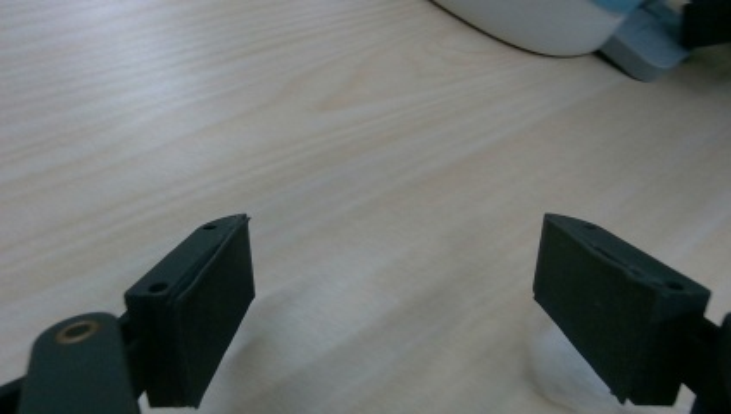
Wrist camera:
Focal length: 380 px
1. How far does the camera sit from the point at <490, 130>?
17.6 centimeters
2. Of the point at <237, 352> and the point at <192, 219>, which is a longer way from the camera?
the point at <192, 219>
3. Which of these is closer to the viewer: the point at <24, 102> or the point at <590, 371>?
the point at <590, 371>
4. Depth of the point at <574, 354> from the viewer?
12.1 centimeters
